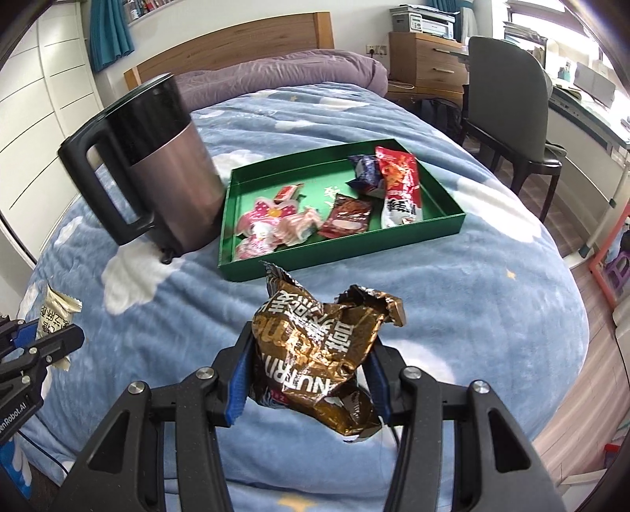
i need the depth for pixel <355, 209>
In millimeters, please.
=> Approximately 306 mm
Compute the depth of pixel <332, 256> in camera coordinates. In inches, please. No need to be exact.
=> Approximately 10 in
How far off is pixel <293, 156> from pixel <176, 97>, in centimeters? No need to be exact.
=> Approximately 22 cm
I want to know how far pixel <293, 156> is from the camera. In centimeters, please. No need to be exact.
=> Approximately 39 cm
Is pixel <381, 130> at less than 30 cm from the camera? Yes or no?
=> No
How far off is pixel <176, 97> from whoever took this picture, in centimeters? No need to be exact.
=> Approximately 20 cm
